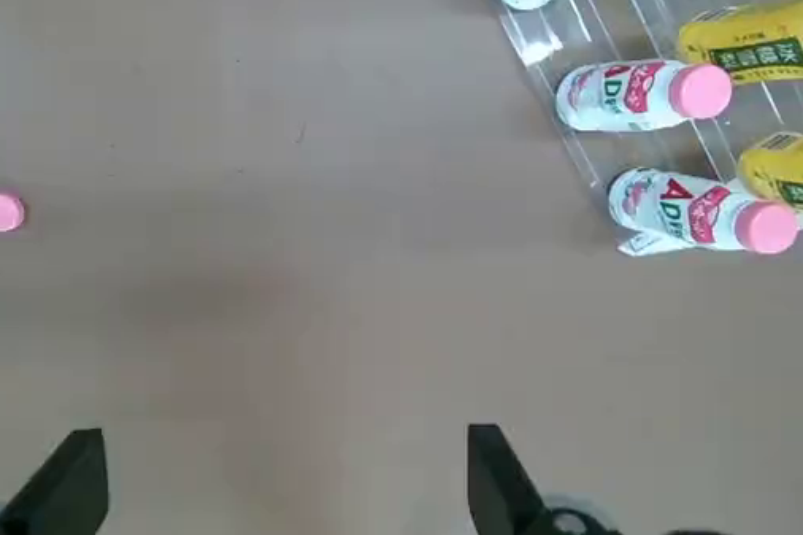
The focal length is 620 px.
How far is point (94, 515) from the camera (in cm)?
13.3
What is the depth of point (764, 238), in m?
0.47
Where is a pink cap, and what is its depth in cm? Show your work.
Position in the image: (0, 211)
Edge pixels: (3, 192), (3, 232)
Apparent size = 232 - 192 = 40 px
Real size ≈ 4.0 cm
Distance = focal length · real size / apparent size = 620 · 4.0 / 40 = 62.0 cm
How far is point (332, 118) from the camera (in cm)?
62.9
